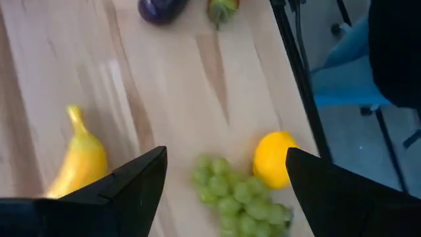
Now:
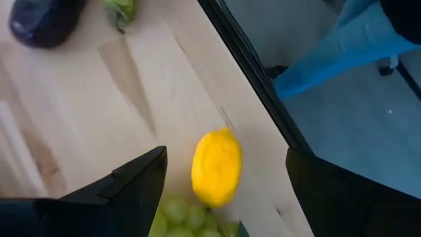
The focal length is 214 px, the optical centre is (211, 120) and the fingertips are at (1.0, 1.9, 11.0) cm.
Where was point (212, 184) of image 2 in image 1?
[278, 172]
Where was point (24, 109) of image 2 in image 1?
[131, 72]
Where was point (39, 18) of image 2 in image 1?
[170, 0]
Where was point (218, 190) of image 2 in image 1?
[279, 177]
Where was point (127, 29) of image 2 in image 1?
[222, 27]
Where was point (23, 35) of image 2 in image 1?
[149, 10]
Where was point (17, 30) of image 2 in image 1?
[147, 5]
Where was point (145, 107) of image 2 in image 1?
[223, 97]
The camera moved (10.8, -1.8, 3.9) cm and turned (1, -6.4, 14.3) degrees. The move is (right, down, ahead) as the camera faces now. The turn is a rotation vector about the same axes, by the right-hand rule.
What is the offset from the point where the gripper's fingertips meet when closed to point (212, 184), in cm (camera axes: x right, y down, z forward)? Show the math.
Same point in image 1: (278, 172)
Lens distortion: small
Without the rotation = (278, 172) rotated by (-1, 6.4, -14.3) degrees = (317, 156)
Parallax in x = 317 - 212 = 105 px
Pixels from centre = 317 - 211 = 106 px
Depth = (focal length * move right - pixels from centre * move ahead) / parallax = (214 * 10.8 - 106 * 3.9) / 105 = (2311.2 - 413.4) / 105 = 1897.8 / 105 = 18.1 cm
Right of the camera = (x - centre x) * depth / focal length = (212 - 211) * 18.1 / 214 = 0.1 cm
Down from the camera = (y - centre y) * depth / focal length = (184 - 120) * 18.1 / 214 = 5.4 cm
Offset = (right, down, depth) - fingertips = (0.1, 5.4, 18.1) - (1.0, 1.9, 11.0) = (-0.9, 3.5, 7.1) cm
Between the fingers? no
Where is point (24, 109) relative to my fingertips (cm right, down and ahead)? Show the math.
Same point in image 1: (131, 72)
Lens distortion: small
Without the rotation = (131, 72) rotated by (-1, 6.4, -14.3) degrees = (149, 95)
Parallax in x = 149 - 24 = 125 px
Pixels from centre = 149 - 211 = -62 px
Depth = (focal length * move right - pixels from centre * move ahead) / parallax = (214 * 10.8 - (-62) * 3.9) / 125 = (2311.2 - (-241.8)) / 125 = 2553 / 125 = 20.4 cm
Right of the camera ≈ -18.1 cm
Down from the camera ≈ -1.1 cm
Offset = (right, down, depth) - fingertips = (-18.1, -1.1, 20.4) - (1.0, 1.9, 11.0) = (-19.1, -3.0, 9.4) cm
Between the fingers? no
